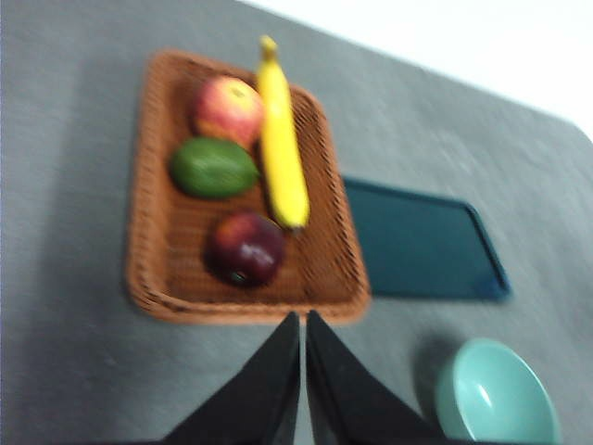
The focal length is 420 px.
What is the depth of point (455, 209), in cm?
60.6
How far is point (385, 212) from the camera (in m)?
0.530
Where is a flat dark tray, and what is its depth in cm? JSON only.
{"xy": [422, 245], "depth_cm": 52.7}
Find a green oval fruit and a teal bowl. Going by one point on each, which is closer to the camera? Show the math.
Green oval fruit: pixel (214, 167), depth: about 36.9 cm
Teal bowl: pixel (496, 394), depth: about 43.5 cm
Compare the depths: 36.9 < 43.5
Closer: green oval fruit
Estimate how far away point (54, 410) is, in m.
0.271
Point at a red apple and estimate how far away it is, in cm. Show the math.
Position in the image: (227, 108)
Edge pixels: (196, 99), (260, 119)
Size in the image = sqrt((260 - 196)^2 + (119 - 99)^2) = 67 px
Real size: about 6.3 cm
Depth = focal length * real size / size in the image = 420 * 6.3 / 67 = 39.5 cm
